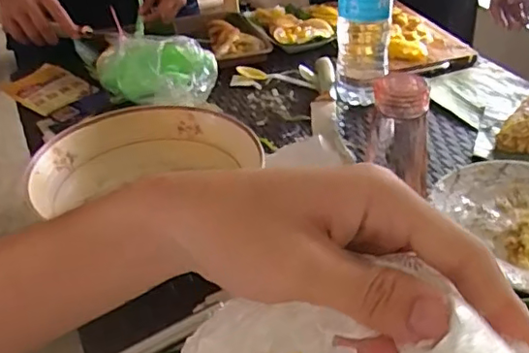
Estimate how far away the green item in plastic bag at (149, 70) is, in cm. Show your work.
Edge pixels: (96, 69), (217, 70)
Real span ≈ 17.0 cm
Apparent span = √((217 − 96)² + (70 − 69)²) = 121 px
Focal length ≈ 580 px
Distance from the camera = focal length × real span ÷ apparent span = 580 × 17.0 ÷ 121 = 81.5 cm
